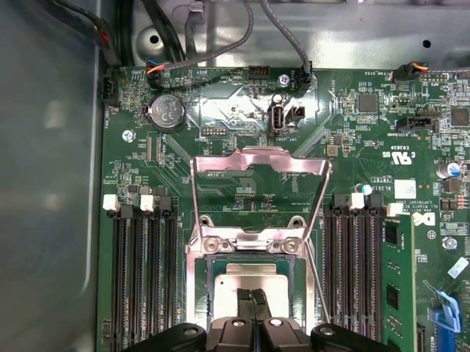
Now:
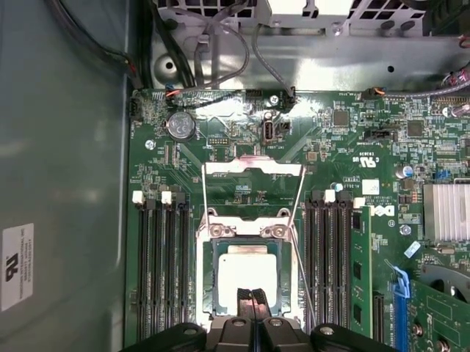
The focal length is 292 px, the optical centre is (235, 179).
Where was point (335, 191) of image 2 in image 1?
[364, 194]
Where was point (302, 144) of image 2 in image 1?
[320, 136]
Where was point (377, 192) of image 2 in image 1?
[413, 196]
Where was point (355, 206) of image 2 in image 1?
[389, 214]
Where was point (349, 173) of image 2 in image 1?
[378, 172]
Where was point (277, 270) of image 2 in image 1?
[289, 294]
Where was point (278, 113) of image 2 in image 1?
[289, 97]
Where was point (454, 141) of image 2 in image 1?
out of view
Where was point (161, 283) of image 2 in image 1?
[142, 311]
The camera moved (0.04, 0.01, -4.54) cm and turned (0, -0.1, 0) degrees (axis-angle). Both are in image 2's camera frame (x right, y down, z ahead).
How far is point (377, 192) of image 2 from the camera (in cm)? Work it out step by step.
Match in image 1: (413, 196)
Lens distortion: small
Corrected for the turn = (413, 196) rotated by (0, 0.1, 0) degrees = (414, 196)
Shift in x = 414 − 377 = 37 px
Pixels from centre = 414 − 235 = 179 px
Depth = (focal length × move right − pixels from centre × move ahead) ÷ shift = (292 × 0.04 − 179 × (-4.54)) ÷ 37 = (11.68 − (-812.66)) ÷ 37 = 824.34 ÷ 37 = 22.3 cm
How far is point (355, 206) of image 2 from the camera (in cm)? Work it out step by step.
Match in image 1: (389, 214)
Lens distortion: small
Corrected for the turn = (389, 214) rotated by (0, 0.1, 0) degrees = (390, 214)
Shift in x = 390 − 355 = 35 px
Pixels from centre = 390 − 235 = 155 px
Depth = (focal length × move right − pixels from centre × move ahead) ÷ shift = (292 × 0.04 − 155 × (-4.54)) ÷ 35 = (11.68 − (-703.7)) ÷ 35 = 715.38 ÷ 35 = 20.4 cm
